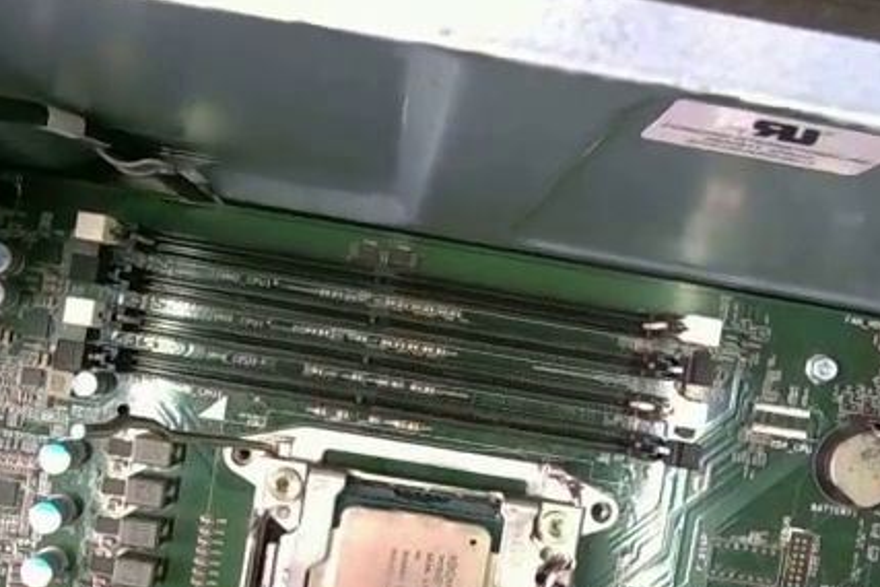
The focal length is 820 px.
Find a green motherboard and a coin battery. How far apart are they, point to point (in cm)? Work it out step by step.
Green motherboard: at (720, 563), depth ≈ 21.8 cm
Coin battery: at (864, 462), depth ≈ 21.2 cm
Difference in the image plane ≈ 4.5 cm
Depth difference = 21.8 − 21.2 = 0.6 cm
Distance = √(difference in the image plane² + depth difference²) = √(4.5² + 0.6²) = 4.5 cm
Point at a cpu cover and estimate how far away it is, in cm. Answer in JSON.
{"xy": [291, 571], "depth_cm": 20.6}
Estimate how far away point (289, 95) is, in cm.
13.1
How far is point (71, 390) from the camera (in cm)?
21.0
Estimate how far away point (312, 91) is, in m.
0.13
